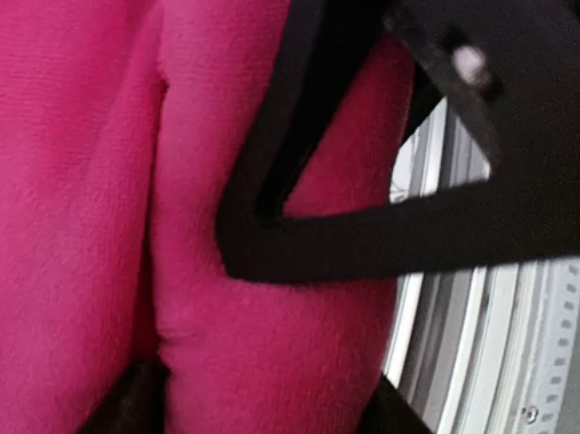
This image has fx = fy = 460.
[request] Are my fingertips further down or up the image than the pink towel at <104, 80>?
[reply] The fingertips are further down in the image.
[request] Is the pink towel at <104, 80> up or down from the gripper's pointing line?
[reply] Shift up.
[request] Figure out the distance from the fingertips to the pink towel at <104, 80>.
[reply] 75 millimetres, roughly.
